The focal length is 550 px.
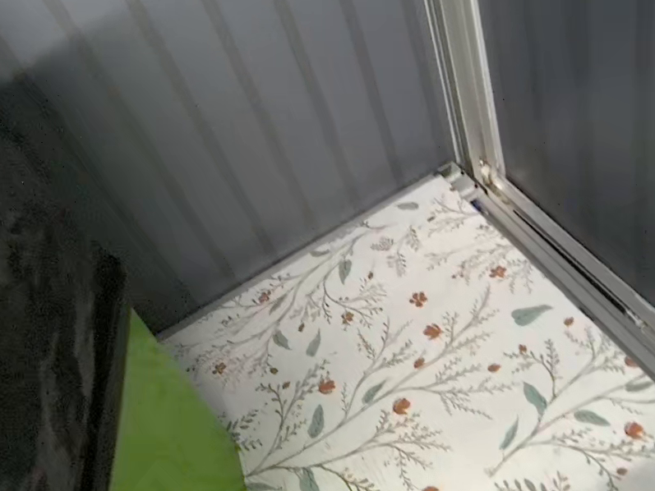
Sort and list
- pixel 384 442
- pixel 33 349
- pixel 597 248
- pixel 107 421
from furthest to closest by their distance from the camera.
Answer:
pixel 597 248, pixel 384 442, pixel 107 421, pixel 33 349

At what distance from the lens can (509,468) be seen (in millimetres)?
394

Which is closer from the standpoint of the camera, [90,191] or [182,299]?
[90,191]

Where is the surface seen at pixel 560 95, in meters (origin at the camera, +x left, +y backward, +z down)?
(-0.186, -0.481, -0.110)

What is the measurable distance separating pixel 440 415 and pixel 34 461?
32.5 cm

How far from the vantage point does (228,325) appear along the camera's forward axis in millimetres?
598

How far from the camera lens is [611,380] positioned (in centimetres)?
41.5

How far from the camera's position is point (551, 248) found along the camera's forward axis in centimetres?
58.2

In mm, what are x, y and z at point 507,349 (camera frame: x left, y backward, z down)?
(-147, -463, 83)

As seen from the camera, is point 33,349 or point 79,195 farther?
point 79,195

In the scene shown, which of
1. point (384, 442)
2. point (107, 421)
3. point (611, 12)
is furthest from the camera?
point (384, 442)

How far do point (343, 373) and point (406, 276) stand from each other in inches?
4.58

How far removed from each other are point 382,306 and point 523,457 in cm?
19.1

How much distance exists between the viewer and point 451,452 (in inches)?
16.38

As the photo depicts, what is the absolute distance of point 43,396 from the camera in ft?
0.686

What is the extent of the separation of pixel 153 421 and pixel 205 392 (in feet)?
0.749

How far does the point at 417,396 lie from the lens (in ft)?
1.510

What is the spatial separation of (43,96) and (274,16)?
0.706 ft

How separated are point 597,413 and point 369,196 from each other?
34.3 cm

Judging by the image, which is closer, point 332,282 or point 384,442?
point 384,442

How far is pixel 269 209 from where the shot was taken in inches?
24.69

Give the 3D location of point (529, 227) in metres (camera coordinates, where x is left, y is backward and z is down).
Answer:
(-0.208, -0.600, -0.014)

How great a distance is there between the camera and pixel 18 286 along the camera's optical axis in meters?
0.227
